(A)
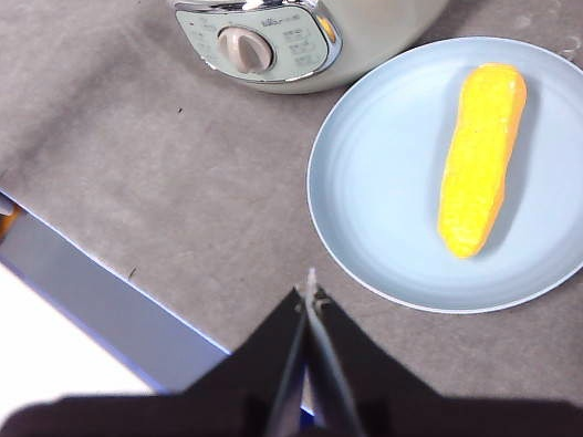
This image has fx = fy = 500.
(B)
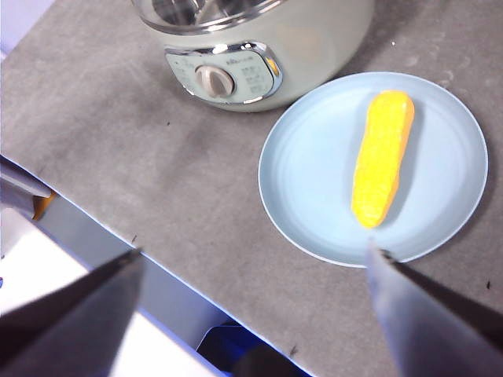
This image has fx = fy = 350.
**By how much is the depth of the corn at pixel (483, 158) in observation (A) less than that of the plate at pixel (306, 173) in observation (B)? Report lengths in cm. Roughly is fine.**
6 centimeters

